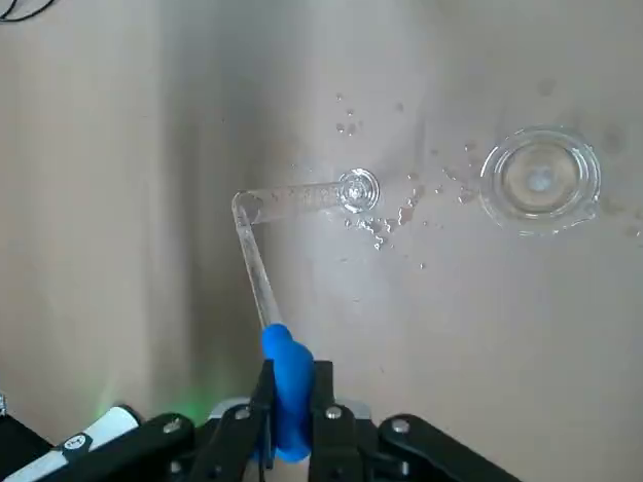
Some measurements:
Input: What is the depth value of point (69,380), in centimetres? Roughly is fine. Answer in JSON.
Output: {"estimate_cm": 103}
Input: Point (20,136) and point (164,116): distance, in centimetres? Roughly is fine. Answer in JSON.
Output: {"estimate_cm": 51}
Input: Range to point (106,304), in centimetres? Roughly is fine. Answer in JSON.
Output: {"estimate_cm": 89}
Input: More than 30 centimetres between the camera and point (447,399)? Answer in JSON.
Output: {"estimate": true}
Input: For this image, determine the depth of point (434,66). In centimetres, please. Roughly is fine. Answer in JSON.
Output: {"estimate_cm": 47}
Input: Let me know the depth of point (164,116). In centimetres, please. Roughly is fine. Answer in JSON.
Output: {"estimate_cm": 70}
